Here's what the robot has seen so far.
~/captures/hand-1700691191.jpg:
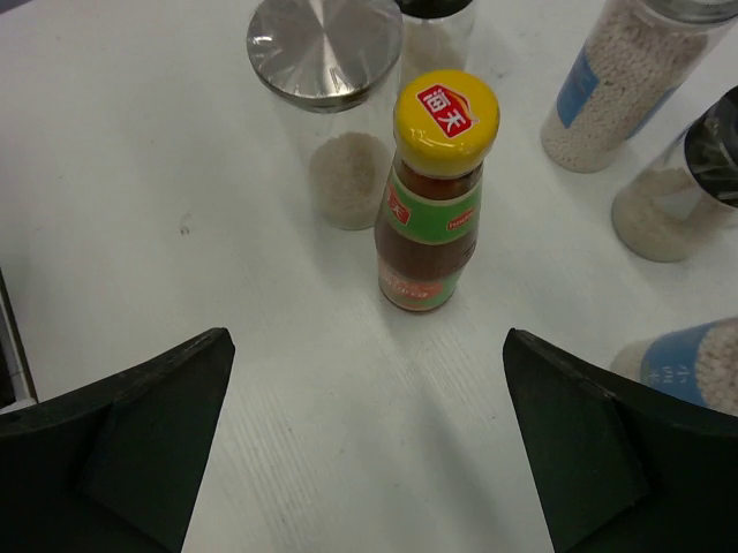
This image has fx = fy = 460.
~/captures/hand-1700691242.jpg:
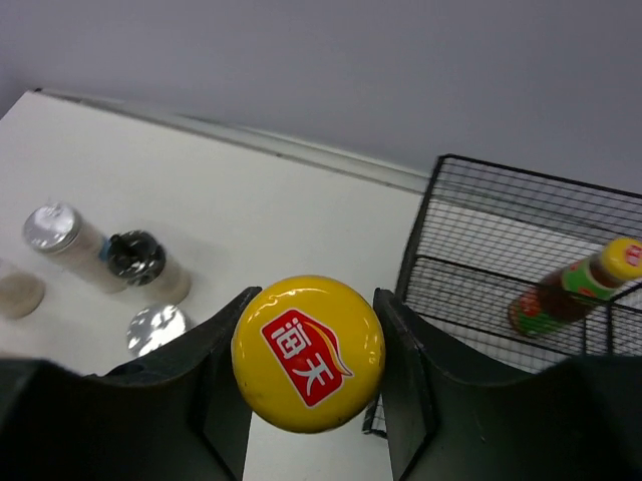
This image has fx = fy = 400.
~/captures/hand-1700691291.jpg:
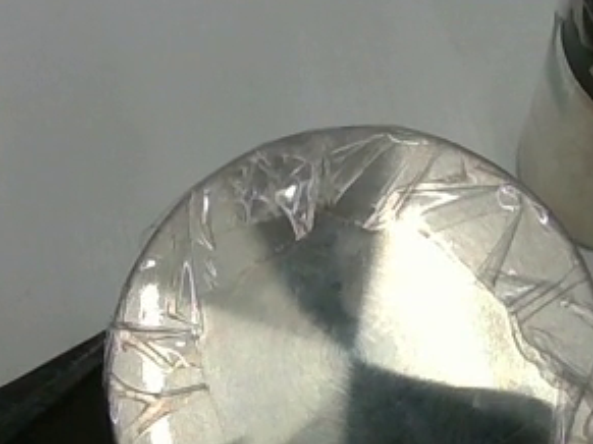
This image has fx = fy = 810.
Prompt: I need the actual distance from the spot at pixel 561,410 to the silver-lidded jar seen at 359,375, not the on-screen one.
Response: roughly 0.026 metres

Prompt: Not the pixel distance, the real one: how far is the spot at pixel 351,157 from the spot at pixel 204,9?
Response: About 0.206 metres.

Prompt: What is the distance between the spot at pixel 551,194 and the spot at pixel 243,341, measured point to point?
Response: 0.160 metres or so.

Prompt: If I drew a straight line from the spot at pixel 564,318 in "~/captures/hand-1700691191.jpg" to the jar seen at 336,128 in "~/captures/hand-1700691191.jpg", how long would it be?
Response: Just about 0.199 metres.

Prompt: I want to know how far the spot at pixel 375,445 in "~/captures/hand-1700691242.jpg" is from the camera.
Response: It's roughly 0.450 metres from the lens.

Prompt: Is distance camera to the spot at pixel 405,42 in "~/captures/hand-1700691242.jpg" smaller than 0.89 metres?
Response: Yes

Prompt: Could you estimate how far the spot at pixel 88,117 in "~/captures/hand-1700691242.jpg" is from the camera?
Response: Close to 0.694 metres.

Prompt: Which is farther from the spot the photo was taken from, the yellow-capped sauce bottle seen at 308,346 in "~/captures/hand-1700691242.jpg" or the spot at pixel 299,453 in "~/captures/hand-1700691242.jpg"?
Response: That's the spot at pixel 299,453 in "~/captures/hand-1700691242.jpg".

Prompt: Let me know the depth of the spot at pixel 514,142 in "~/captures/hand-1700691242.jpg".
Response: Estimated at 0.508 metres.

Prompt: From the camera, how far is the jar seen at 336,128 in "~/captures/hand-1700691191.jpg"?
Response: The jar seen at 336,128 in "~/captures/hand-1700691191.jpg" sits about 0.207 metres away.

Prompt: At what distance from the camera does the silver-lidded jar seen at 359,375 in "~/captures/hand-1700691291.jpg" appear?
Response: I'd estimate 0.103 metres.

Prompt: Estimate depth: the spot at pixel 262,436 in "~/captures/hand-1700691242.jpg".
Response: 0.458 metres or so.

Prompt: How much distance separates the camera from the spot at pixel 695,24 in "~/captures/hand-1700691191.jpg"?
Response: 0.204 metres, roughly.

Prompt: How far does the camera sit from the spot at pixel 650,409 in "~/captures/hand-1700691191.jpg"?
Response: 0.079 metres or so.

